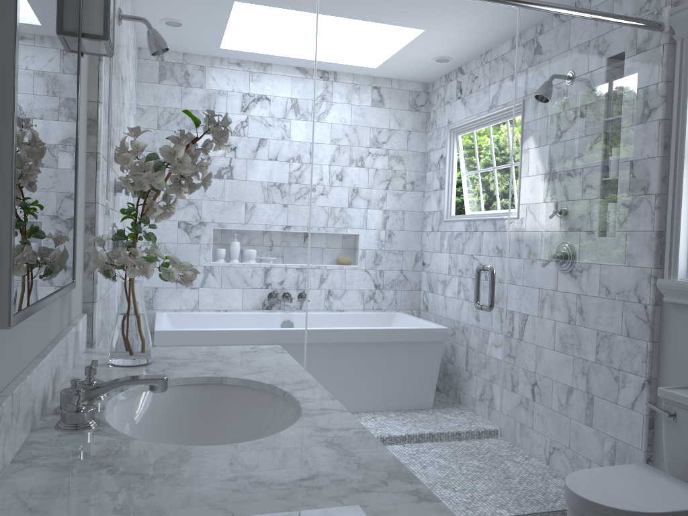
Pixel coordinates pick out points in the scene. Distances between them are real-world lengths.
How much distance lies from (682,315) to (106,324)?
3713 millimetres

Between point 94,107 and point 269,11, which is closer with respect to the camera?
point 94,107

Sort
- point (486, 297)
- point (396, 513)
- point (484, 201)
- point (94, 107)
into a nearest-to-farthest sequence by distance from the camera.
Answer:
point (396, 513), point (94, 107), point (486, 297), point (484, 201)

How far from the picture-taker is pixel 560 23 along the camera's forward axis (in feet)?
21.2

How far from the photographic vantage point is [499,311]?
18.0 ft

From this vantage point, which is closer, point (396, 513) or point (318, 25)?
point (396, 513)

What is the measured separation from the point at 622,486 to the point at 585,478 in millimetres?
116

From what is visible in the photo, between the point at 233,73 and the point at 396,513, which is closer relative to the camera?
the point at 396,513

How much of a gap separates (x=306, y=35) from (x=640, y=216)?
13.7 feet

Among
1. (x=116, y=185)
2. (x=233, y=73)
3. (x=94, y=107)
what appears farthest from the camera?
(x=233, y=73)

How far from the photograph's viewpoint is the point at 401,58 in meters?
6.88

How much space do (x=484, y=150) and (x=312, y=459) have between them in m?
5.92

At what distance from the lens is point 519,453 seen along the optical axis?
4.98 meters

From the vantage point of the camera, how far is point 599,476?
2.07 meters

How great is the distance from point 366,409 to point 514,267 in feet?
6.23

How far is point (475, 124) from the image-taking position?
663 cm

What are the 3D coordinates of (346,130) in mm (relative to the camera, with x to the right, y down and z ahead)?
(27, -1475, 6866)

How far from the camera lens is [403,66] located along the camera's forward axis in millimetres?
7004

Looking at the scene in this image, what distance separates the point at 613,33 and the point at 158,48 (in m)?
4.60

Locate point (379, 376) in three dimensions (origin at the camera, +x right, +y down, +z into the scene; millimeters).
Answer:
(310, 1041, 5232)

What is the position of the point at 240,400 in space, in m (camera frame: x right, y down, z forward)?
(-0.27, 0.37, 1.53)

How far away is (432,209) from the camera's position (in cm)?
662

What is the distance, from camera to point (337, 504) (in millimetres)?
838
